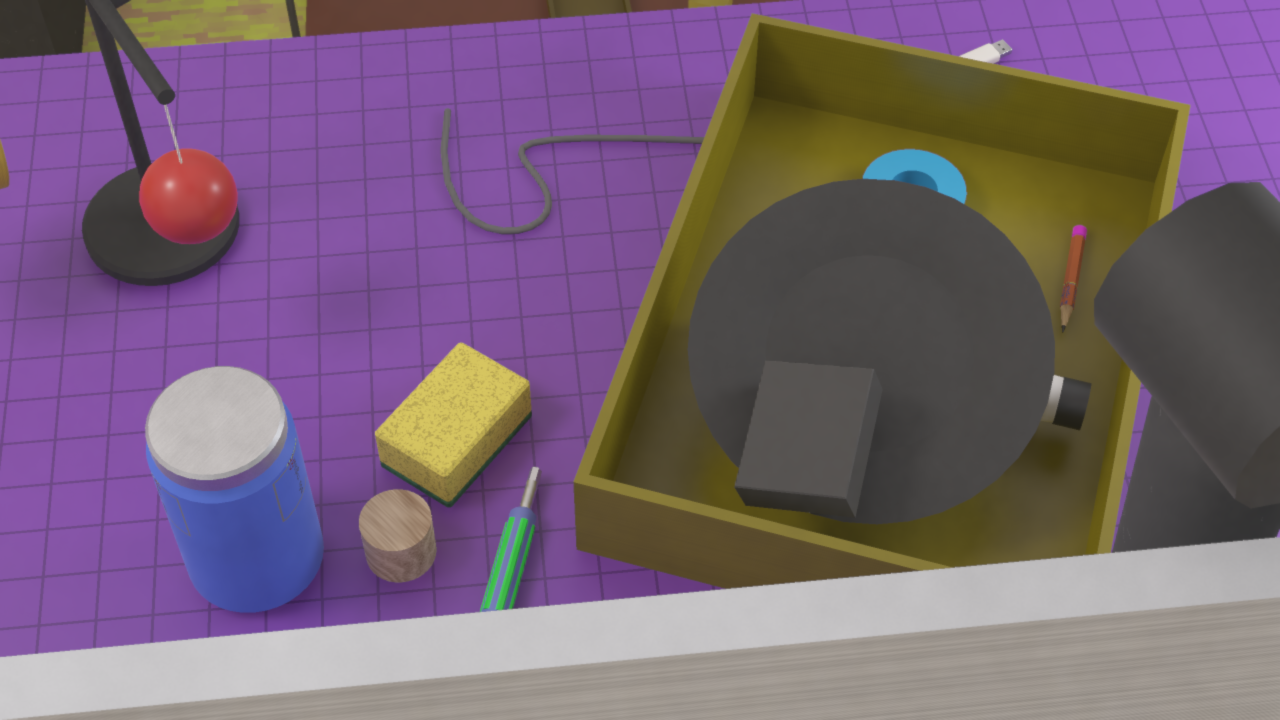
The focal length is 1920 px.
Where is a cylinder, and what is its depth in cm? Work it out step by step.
Position in the image: (397, 535)
Edge pixels: (390, 490), (404, 581)
Size in the image = sqrt((404 - 390)^2 + (581 - 490)^2) = 92 px
Actual size ≈ 5.4 cm
Depth = focal length * actual size / size in the image = 1920 * 5.4 / 92 = 112.7 cm
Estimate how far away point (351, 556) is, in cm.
115.2
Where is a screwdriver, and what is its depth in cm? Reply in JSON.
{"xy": [512, 550], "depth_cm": 113.5}
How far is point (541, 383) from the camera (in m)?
1.229
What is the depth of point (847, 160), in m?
1.339
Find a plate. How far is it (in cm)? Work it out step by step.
Position in the image: (892, 317)
Edge pixels: (720, 252), (1026, 445)
Size in the image = sqrt((1026 - 720)^2 + (445 - 252)^2) = 362 px
Actual size ≈ 21.6 cm
Depth = focal length * actual size / size in the image = 1920 * 21.6 / 362 = 114.6 cm
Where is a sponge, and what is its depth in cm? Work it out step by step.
Position in the image: (454, 424)
Edge pixels: (403, 480), (503, 367)
Size in the image = sqrt((503 - 403)^2 + (480 - 367)^2) = 151 px
Actual size ≈ 9.2 cm
Depth = focal length * actual size / size in the image = 1920 * 9.2 / 151 = 117.0 cm
